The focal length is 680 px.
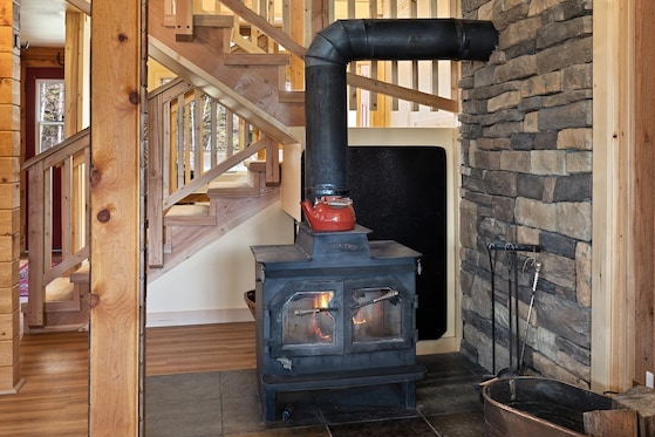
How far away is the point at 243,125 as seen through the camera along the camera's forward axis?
6178 mm

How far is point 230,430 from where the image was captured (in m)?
3.06

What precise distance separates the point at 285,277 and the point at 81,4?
2.13 meters

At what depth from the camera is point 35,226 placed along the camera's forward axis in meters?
4.78

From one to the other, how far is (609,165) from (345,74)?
4.63 ft

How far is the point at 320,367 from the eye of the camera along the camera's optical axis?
319cm

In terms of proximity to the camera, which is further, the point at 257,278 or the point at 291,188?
the point at 291,188

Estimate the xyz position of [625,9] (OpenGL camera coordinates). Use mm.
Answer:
(1119, 784, -2558)

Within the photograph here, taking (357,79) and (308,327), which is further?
(357,79)

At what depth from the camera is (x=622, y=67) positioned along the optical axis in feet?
8.47

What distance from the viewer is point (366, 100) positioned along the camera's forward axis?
8.89 m

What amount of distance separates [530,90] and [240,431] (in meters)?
2.09

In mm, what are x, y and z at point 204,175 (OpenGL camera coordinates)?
(-915, 322, -5100)

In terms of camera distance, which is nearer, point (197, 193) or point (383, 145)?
point (383, 145)

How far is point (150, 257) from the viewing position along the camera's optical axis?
5093 millimetres

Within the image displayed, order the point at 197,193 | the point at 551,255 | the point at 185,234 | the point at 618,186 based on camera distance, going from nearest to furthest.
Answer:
the point at 618,186, the point at 551,255, the point at 185,234, the point at 197,193

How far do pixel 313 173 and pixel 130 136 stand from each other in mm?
1429

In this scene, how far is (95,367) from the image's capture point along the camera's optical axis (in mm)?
2090

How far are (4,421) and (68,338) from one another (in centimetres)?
153

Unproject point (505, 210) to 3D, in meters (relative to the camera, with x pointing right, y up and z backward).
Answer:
(0.94, 0.04, -3.58)

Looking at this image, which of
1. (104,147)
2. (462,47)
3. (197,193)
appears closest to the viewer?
(104,147)

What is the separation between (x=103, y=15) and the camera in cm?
208

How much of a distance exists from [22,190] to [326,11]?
5.23m
